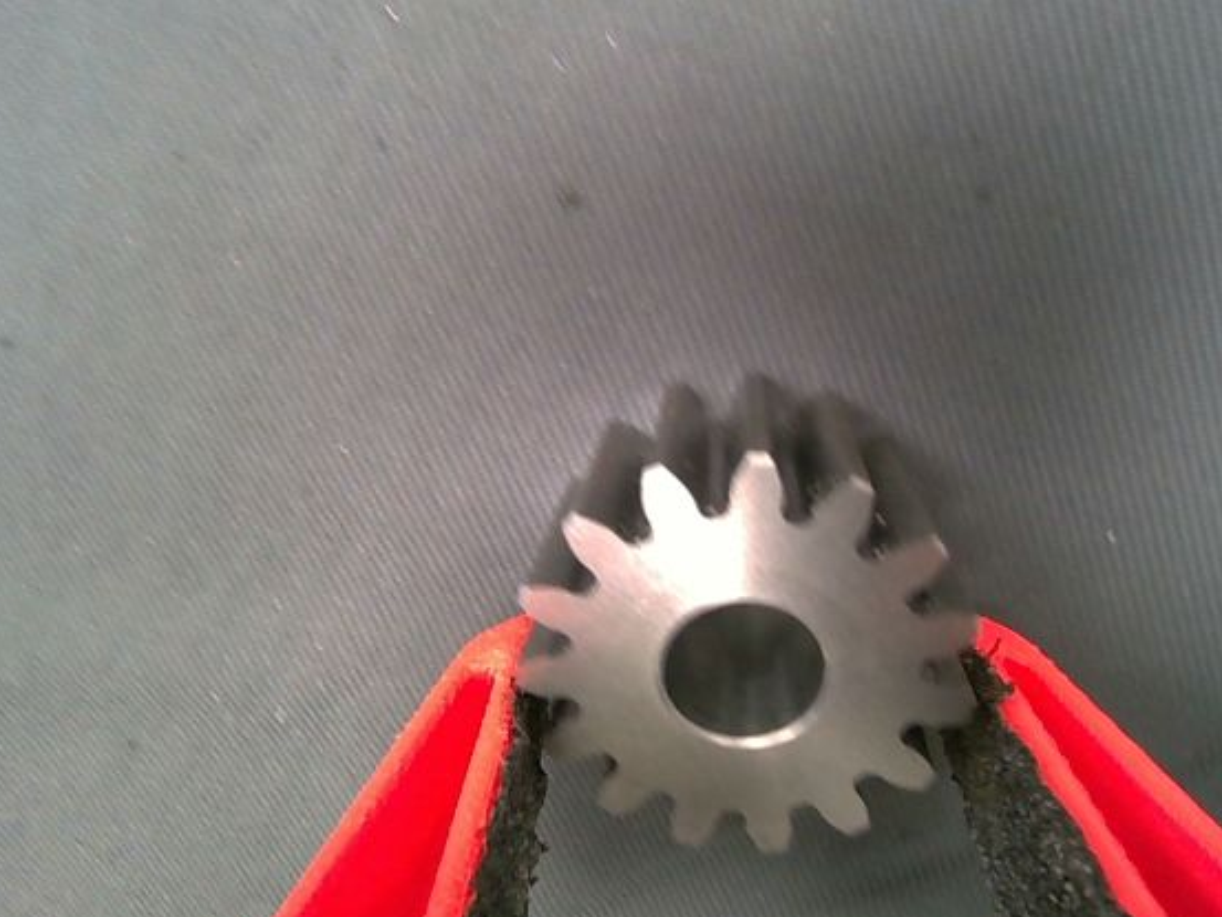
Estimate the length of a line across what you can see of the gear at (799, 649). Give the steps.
Real size ≈ 4.0 cm
Endpoints: (567, 517), (933, 726)
Size in pixels = √((933 - 567)² + (726 - 517)²) = 421 px
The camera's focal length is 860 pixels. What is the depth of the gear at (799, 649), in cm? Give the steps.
Depth = focal length × real size / size in pixels = 860 × 4.0 / 421 = 8.2 cm
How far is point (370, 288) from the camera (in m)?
0.09
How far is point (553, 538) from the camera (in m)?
0.09
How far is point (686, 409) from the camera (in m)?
0.09
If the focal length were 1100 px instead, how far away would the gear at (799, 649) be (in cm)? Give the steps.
Depth = focal length × real size / size in pixels = 1100 × 4.0 / 421 = 10.5 cm
